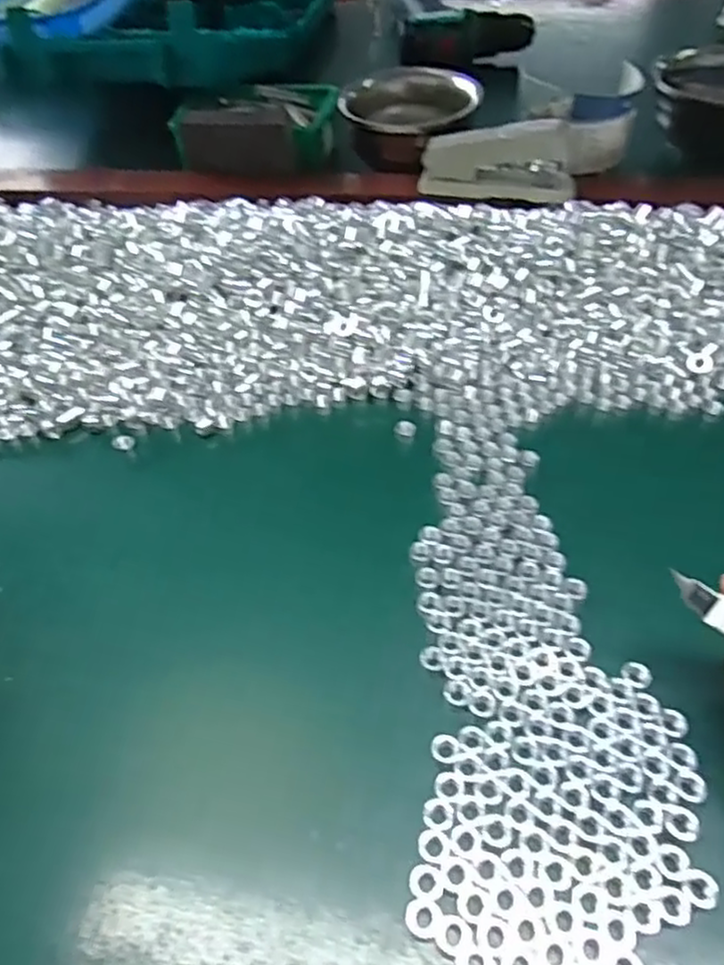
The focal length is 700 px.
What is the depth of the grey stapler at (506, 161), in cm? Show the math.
Edges: (417, 183), (575, 183)
True span ≈ 12.8 cm
Apparent span = 575 − 417 = 158 px
Depth = focal length × true span ÷ apparent span = 700 × 12.8 ÷ 158 = 56.7 cm
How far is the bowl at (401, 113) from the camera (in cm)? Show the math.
Edges: (337, 102), (482, 102)
True span ≈ 13.4 cm
Apparent span = 482 − 337 = 145 px
Depth = focal length × true span ÷ apparent span = 700 × 13.4 ÷ 145 = 64.7 cm
